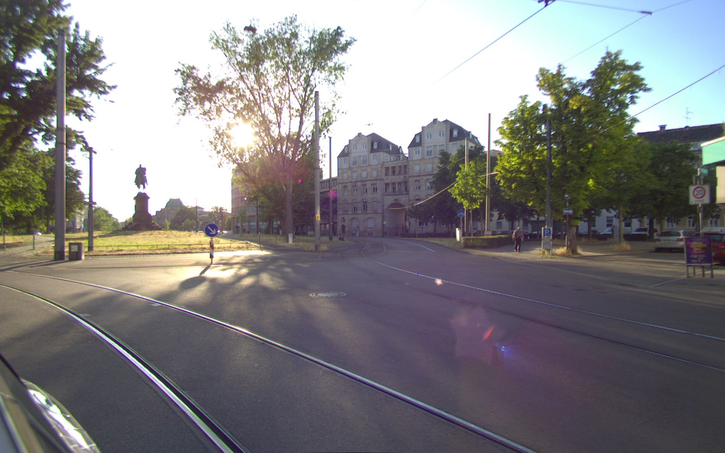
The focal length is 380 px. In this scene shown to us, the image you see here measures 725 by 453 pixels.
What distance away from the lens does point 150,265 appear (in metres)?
15.1

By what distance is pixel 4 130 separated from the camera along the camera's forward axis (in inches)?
1034

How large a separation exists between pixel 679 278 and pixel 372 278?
353 inches

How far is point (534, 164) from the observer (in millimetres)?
23157

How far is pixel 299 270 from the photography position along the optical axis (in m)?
13.0

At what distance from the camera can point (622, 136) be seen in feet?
67.9

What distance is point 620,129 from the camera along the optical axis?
20.4 meters

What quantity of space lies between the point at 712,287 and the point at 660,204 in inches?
1118

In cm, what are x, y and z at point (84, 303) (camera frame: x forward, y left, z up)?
(728, 526, -148)

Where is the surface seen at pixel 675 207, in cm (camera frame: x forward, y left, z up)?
(3752, -3173, 175)

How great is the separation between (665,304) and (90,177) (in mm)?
29817

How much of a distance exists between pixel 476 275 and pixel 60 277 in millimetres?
13173

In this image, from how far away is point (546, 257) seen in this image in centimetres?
2003

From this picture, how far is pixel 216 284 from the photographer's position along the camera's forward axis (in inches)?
377

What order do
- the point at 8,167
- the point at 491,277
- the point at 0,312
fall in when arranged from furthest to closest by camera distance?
the point at 8,167, the point at 491,277, the point at 0,312

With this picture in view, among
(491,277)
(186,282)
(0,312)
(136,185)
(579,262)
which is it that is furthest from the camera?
(136,185)

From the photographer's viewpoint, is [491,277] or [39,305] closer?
[39,305]

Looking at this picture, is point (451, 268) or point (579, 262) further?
point (579, 262)

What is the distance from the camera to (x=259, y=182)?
44.3 m

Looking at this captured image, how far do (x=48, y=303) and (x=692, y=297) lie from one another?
1327 centimetres

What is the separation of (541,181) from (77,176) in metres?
80.6

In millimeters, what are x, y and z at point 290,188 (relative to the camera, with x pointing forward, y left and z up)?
(38898, 6819, 3717)

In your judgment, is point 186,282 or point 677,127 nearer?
point 186,282
